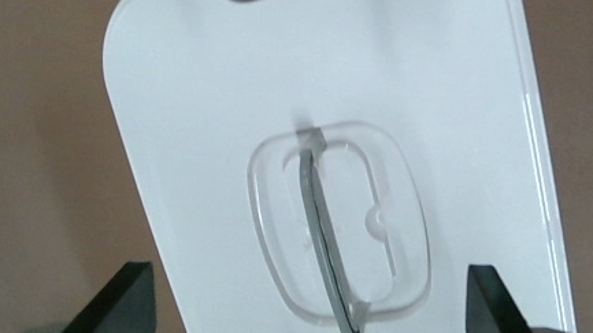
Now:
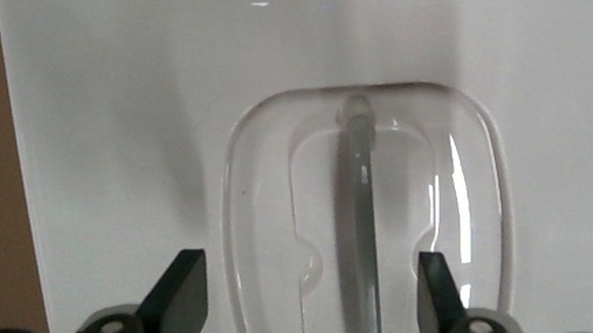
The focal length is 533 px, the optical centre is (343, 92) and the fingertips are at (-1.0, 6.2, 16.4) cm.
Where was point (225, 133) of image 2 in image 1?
[244, 164]
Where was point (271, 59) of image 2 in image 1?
[262, 119]
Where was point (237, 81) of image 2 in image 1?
[245, 134]
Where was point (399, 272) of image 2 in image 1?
[358, 234]
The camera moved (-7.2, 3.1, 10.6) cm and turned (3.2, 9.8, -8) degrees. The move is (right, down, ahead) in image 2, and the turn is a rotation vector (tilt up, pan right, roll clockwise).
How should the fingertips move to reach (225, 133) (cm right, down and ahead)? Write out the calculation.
Same point in image 1: (244, 164)
Lens distortion: small
Without the rotation = (244, 164) rotated by (-3.2, -9.8, 8) degrees = (133, 177)
Disparity in x = 133 - 225 = -92 px
Pixels from centre = 133 - 343 = -210 px
Depth = (focal length * move right - pixels from centre * move ahead) / disparity = (533 * (-7.2) - (-210) * 10.6) / (-92) = (-3837.6 - (-2226)) / (-92) = -1611.6 / (-92) = 17.5 cm
Right of the camera = (x - centre x) * depth / focal length = (225 - 343) * 17.5 / 533 = -3.9 cm
Down from the camera = (y - centre y) * depth / focal length = (133 - 92) * 17.5 / 533 = 1.3 cm
Offset = (right, down, depth) - fingertips = (-3.9, 1.3, 17.5) - (-1.0, 6.2, 16.4) = (-2.9, -4.9, 1.1) cm
Between the fingers? no
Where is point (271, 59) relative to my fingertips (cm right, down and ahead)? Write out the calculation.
Same point in image 1: (262, 119)
Lens distortion: small
Without the rotation = (262, 119) rotated by (-3.2, -9.8, 8) degrees = (160, 132)
Disparity in x = 160 - 271 = -111 px
Pixels from centre = 160 - 343 = -183 px
Depth = (focal length * move right - pixels from centre * move ahead) / disparity = (533 * (-7.2) - (-183) * 10.6) / (-111) = (-3837.6 - (-1939.8)) / (-111) = -1897.8 / (-111) = 17.1 cm
Right of the camera = (x - centre x) * depth / focal length = (271 - 343) * 17.1 / 533 = -2.3 cm
Down from the camera = (y - centre y) * depth / focal length = (59 - 92) * 17.1 / 533 = -1.1 cm
Offset = (right, down, depth) - fingertips = (-2.3, -1.1, 17.1) - (-1.0, 6.2, 16.4) = (-1.3, -7.3, 0.7) cm
Between the fingers? no
